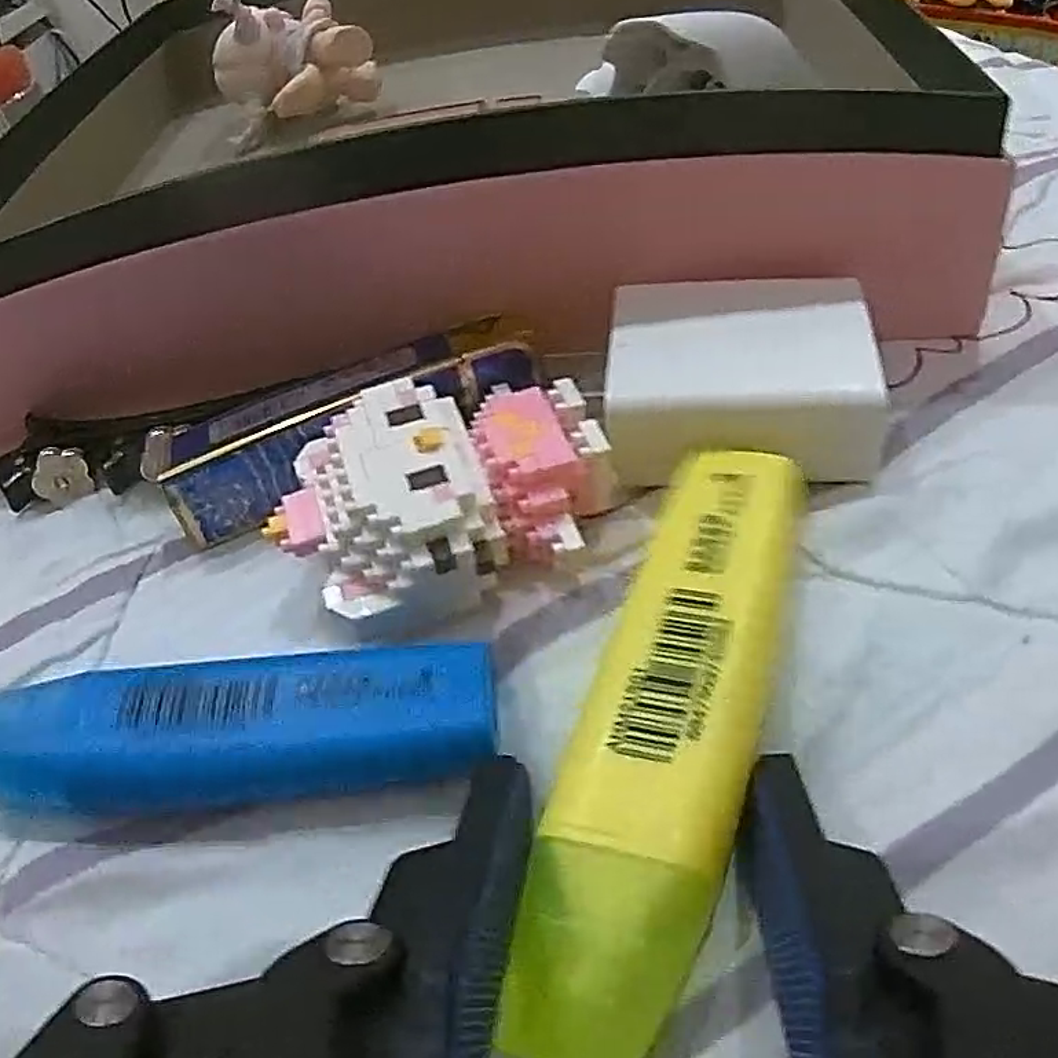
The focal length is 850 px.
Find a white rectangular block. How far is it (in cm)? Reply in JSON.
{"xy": [747, 379], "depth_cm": 14.5}
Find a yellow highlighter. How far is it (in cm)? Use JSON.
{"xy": [665, 717], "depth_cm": 11.5}
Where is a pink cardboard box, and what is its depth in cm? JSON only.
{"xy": [439, 262], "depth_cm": 15.9}
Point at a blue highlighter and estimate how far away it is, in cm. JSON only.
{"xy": [229, 724], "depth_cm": 11.9}
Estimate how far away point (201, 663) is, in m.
0.127
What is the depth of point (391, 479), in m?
0.132
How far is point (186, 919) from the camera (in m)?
0.111
